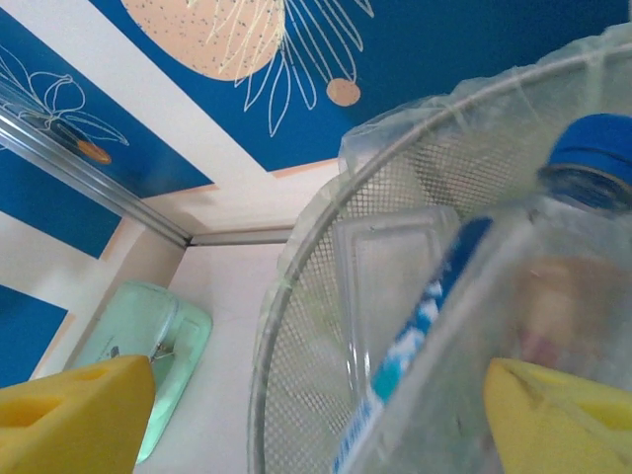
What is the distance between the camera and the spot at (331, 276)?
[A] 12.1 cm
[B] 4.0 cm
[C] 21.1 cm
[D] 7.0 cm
C
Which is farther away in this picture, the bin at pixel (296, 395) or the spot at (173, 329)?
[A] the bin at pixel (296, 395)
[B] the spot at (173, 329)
B
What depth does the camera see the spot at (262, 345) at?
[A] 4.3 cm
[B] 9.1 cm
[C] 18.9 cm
C
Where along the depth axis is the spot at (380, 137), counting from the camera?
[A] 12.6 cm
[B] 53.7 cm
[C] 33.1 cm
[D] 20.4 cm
D
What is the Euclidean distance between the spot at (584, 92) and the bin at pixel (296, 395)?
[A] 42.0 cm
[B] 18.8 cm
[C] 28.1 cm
B
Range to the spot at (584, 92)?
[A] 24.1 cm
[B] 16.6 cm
B
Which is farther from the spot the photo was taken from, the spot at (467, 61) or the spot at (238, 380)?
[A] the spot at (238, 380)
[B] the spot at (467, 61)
A
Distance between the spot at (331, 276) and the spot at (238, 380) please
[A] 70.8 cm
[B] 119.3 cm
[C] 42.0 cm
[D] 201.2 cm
C
